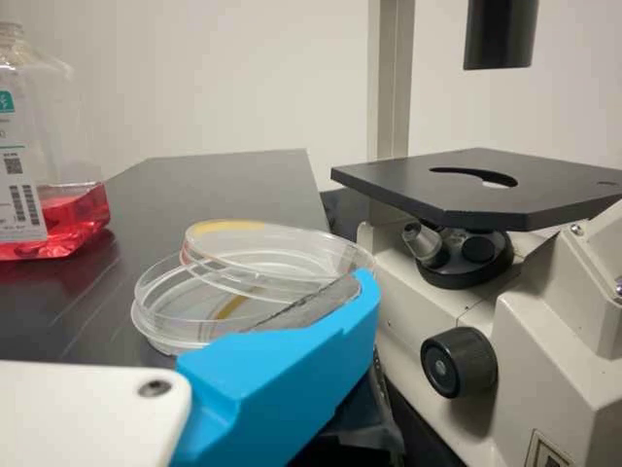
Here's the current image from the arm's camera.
the spot at pixel (492, 204) compared to the spot at pixel (384, 247), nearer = spot at pixel (492, 204)
camera range to the spot at pixel (477, 343) (millimetres) = 280
the spot at pixel (379, 186) observed depth (millimetres) = 317
depth of the spot at pixel (593, 231) (millimetres) = 242
Euclidean the spot at pixel (492, 204)–the spot at pixel (563, 258) (millimetres) = 50
the spot at pixel (588, 390) depth (from camera) (millimetres) = 228
camera depth of the spot at pixel (563, 258) (millimetres) = 252
